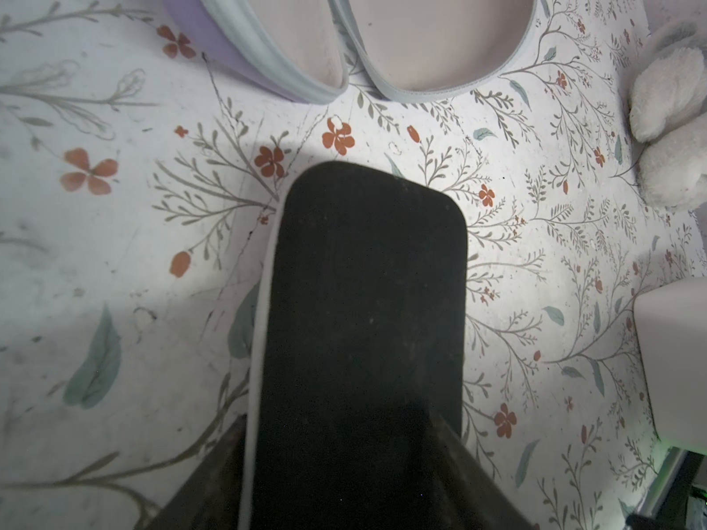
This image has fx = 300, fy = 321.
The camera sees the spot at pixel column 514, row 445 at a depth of 6.4 inches.
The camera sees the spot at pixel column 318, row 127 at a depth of 4.9 inches.
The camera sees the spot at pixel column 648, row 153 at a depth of 12.0 inches.
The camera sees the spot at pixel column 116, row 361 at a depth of 3.2 inches.
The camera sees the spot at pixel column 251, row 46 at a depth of 3.0 inches.
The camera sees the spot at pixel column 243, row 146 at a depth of 4.2 inches.
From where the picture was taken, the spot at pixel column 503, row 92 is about 8.0 inches away.
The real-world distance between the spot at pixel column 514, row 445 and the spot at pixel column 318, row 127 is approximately 7.1 inches.
